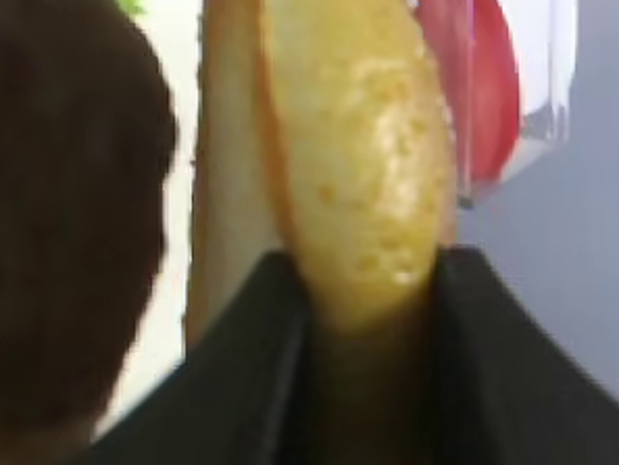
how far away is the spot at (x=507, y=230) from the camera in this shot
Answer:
1581 mm
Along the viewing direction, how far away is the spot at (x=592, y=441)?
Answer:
77 mm
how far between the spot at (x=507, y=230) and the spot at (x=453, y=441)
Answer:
1510 mm
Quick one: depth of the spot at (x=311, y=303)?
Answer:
104 mm
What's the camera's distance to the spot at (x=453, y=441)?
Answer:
100 mm
